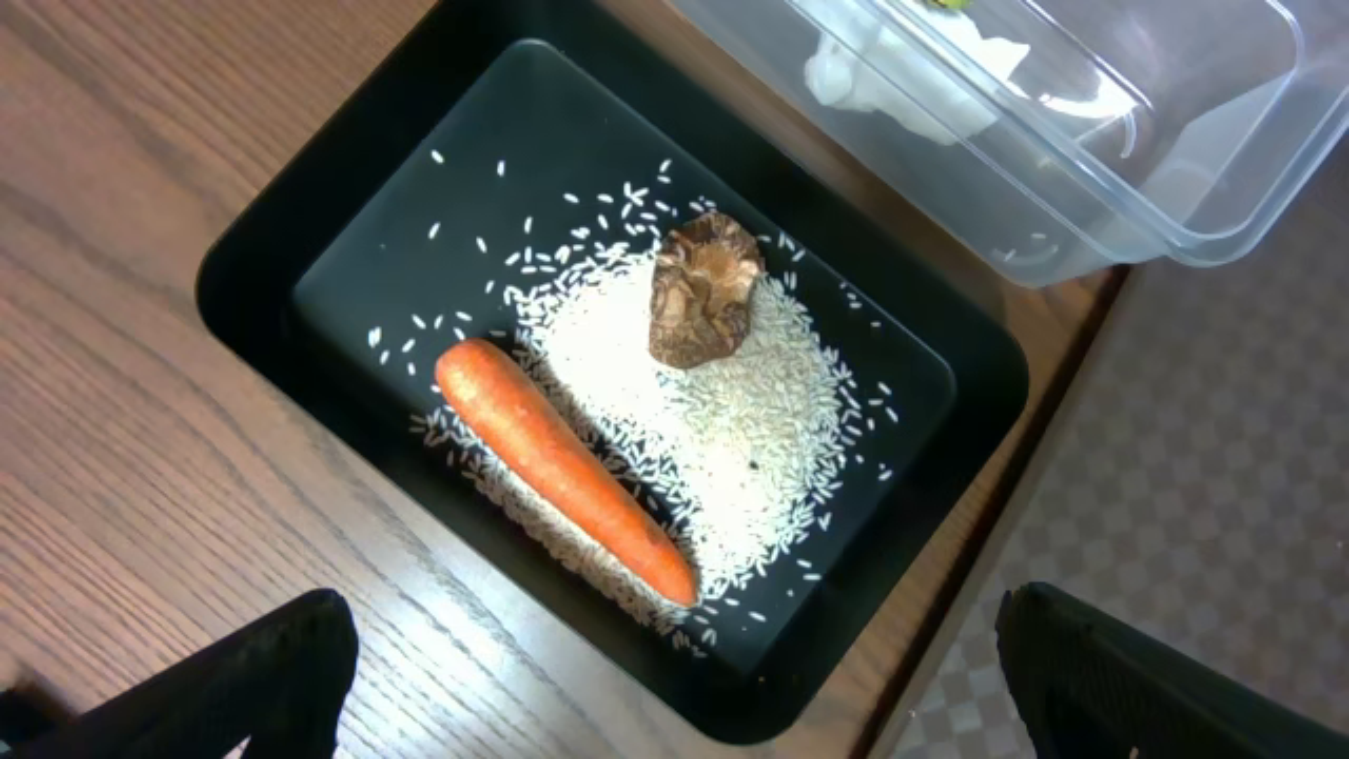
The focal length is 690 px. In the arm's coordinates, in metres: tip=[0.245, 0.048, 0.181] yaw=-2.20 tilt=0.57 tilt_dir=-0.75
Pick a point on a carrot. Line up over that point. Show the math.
Carrot: pixel (494, 397)
Where the gripper would land: (640, 514)
Error right in the image: about -0.055 m
Error up in the image: about 0.043 m
Image right, in the arm's axes = (cos(yaw), sin(yaw)) = (cos(-2.20), sin(-2.20)) = (-0.589, -0.808)
Image up, in the arm's axes = (-sin(yaw), cos(yaw)) = (0.808, -0.589)
Move = error right * image right + error up * image up = -0.055 * (-0.589, -0.808) + 0.043 * (0.808, -0.589) = (0.067, 0.019) m
Goal = tip + move = (0.245, 0.048) + (0.067, 0.019) = (0.312, 0.067) m
Length of the move = sqrt(0.067^2 + 0.019^2) = 0.070 m
Lined up to begin with (within 0.02 m)? 0.070 >= 0.02, so no
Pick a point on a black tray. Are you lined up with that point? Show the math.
Black tray: pixel (325, 266)
Where the gripper would land: (640, 514)
Error right in the image: about -0.133 m
Error up in the image: about 0.099 m
Image right, in the arm's axes = (cos(yaw), sin(yaw)) = (cos(-2.20), sin(-2.20)) = (-0.589, -0.808)
Image up, in the arm's axes = (-sin(yaw), cos(yaw)) = (0.808, -0.589)
Move = error right * image right + error up * image up = -0.133 * (-0.589, -0.808) + 0.099 * (0.808, -0.589) = (0.158, 0.049) m
Goal = tip + move = (0.245, 0.048) + (0.158, 0.049) = (0.403, 0.097) m
Length of the move = sqrt(0.158^2 + 0.049^2) = 0.165 m
Lined up (within 0.02 m)? 0.165 >= 0.02, so no
